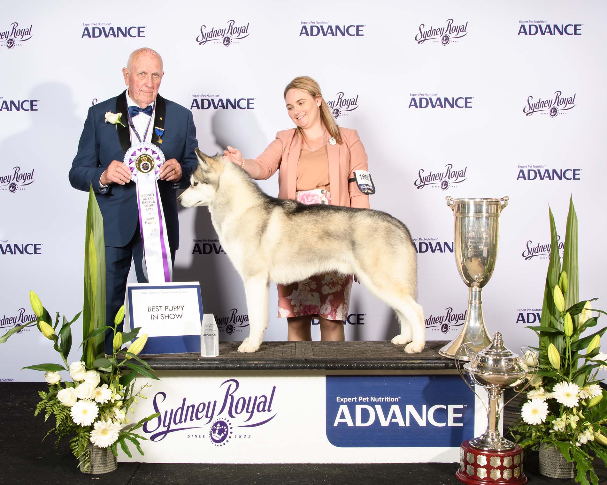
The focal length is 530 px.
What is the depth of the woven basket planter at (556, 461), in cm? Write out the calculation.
Endpoints: (538, 463), (574, 463)
Actual span ≈ 18.7 cm
Span in pixels = 574 − 538 = 36 px
Distance from the camera = focal length × actual span / span in pixels = 530 × 18.7 / 36 = 275.3 cm
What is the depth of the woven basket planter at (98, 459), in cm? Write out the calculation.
Endpoints: (85, 468), (116, 468)
Actual span ≈ 16.4 cm
Span in pixels = 116 − 85 = 31 px
Distance from the camera = focal length × actual span / span in pixels = 530 × 16.4 / 31 = 280.4 cm
